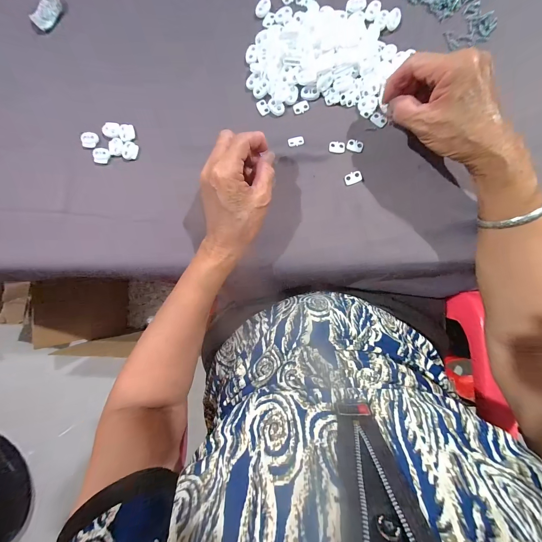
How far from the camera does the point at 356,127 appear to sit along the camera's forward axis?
0.306 meters

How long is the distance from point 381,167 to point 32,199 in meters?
0.998

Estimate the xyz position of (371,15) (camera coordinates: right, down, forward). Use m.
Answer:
(0.119, -0.303, 0.303)

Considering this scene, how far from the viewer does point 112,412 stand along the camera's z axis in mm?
275

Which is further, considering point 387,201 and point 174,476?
point 387,201

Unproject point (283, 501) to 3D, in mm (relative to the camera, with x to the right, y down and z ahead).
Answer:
(8, 142, 157)

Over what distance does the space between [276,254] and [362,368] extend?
15.6 centimetres

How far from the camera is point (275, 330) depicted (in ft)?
1.049

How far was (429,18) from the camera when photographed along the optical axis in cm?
30.2

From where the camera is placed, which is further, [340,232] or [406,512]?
[340,232]

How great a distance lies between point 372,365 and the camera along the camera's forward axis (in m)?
0.253

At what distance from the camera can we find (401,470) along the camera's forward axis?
0.166 meters

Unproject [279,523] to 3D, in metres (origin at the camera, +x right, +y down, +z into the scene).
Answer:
(0.005, 0.146, 0.148)

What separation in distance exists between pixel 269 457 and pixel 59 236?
103.5 centimetres

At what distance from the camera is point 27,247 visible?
0.803 m

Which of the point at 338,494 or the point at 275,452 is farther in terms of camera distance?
the point at 275,452

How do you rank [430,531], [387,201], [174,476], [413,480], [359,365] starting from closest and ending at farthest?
[430,531]
[413,480]
[174,476]
[359,365]
[387,201]

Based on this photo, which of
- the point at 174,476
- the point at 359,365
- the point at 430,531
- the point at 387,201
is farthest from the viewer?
the point at 387,201

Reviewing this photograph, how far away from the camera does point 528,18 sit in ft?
1.207

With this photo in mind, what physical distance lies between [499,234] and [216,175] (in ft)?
0.918

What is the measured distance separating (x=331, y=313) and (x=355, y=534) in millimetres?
199

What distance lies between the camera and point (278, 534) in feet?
0.472

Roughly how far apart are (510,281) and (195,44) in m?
0.709
